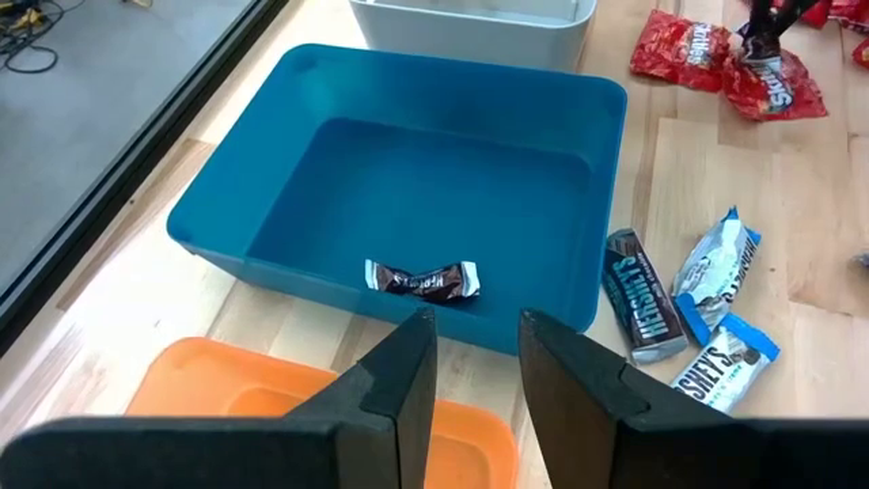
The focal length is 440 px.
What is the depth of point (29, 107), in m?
1.841
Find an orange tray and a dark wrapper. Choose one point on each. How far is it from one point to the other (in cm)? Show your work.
Orange tray: at (272, 394), depth ≈ 27.2 cm
Dark wrapper: at (422, 280), depth ≈ 28.3 cm
Difference across the image ≈ 11.7 cm
Depth difference = 28.3 − 27.2 = 1.1 cm
Total distance = √(difference across the image² + depth difference²) = √(11.7² + 1.1²) = 11.8 cm
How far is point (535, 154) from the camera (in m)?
0.348
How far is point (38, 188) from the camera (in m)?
1.591
